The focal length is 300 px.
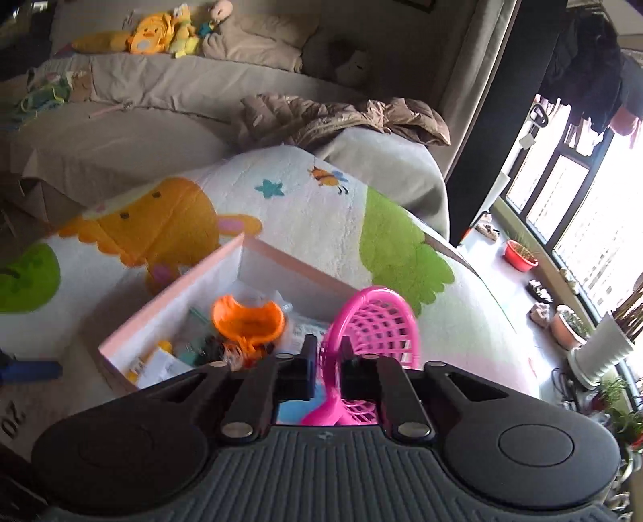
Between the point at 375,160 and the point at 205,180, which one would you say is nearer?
the point at 205,180

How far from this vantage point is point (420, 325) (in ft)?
1.173

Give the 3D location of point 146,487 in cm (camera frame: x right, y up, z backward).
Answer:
(-3.1, -3.7, -3.4)

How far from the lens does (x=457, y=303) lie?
39.1 centimetres

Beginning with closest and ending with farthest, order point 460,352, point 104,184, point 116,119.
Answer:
point 460,352 → point 104,184 → point 116,119

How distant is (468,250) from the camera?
206.7 cm

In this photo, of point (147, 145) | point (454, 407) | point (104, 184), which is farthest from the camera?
point (147, 145)

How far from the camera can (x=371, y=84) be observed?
43.18 inches

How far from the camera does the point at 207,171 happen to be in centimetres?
46.2

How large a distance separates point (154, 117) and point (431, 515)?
1.355 meters

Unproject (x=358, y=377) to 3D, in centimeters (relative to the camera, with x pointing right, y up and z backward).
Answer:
(1.1, -3.6, -9.5)

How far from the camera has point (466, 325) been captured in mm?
370

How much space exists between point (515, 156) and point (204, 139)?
12.337 ft

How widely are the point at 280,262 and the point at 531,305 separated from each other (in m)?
2.096

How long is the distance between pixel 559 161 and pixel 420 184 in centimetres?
297.6

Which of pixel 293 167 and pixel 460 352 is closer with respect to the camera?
pixel 460 352

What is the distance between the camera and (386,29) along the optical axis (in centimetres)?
98.4

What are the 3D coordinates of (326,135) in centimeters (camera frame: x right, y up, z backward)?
(0.3, 29.7, -61.3)

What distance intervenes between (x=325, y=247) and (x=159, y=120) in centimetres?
101.3

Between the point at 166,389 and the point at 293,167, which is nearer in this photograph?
the point at 166,389

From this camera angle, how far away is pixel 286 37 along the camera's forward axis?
39.29 inches

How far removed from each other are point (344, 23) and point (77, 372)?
145.9 cm

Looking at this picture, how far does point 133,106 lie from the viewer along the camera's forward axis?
106.7cm
